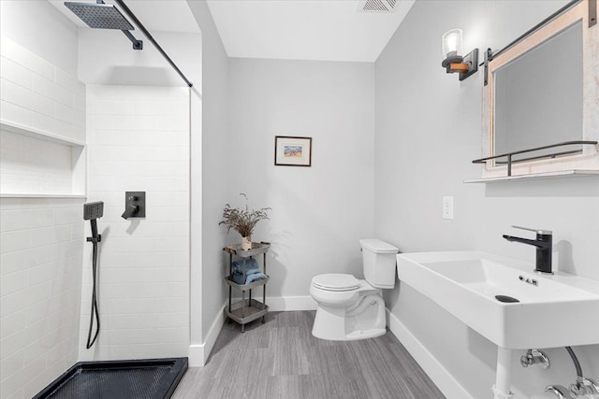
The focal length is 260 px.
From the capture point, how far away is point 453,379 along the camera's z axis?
1.43m

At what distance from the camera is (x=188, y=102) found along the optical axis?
68.2 inches

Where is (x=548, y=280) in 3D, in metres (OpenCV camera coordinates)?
(0.83, 0.27, 0.86)

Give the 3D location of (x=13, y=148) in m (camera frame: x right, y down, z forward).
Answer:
(-1.39, -0.25, 1.25)

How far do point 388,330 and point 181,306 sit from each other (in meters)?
1.71

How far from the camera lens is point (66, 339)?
156 cm

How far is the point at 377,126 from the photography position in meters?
2.61

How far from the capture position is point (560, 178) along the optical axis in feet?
2.94

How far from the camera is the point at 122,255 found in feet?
5.55

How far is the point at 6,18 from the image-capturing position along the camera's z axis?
3.85ft

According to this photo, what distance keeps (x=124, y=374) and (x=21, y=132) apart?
1.49 metres

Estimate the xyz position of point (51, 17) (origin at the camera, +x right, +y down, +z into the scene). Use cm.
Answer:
(-130, -96, 135)

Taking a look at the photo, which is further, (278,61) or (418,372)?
(278,61)

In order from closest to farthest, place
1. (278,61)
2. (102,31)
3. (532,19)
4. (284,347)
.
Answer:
(532,19) < (102,31) < (284,347) < (278,61)

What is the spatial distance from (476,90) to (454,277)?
0.95 m

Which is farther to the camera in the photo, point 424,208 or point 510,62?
point 424,208

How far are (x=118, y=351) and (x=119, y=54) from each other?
6.24 feet

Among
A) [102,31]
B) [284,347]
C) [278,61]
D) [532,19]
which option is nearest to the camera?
[532,19]

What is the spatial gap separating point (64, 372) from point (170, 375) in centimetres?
62

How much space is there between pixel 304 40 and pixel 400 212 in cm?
174

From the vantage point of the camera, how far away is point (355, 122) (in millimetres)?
2678

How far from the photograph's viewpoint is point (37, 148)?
138cm

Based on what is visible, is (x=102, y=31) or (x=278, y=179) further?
(x=278, y=179)
